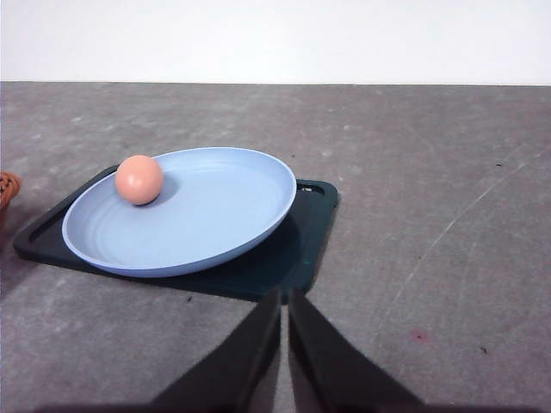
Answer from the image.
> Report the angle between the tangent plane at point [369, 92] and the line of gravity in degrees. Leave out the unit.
90
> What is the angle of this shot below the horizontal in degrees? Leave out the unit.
34
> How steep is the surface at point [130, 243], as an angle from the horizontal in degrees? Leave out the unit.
4
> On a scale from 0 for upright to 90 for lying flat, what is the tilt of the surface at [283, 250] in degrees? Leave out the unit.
89
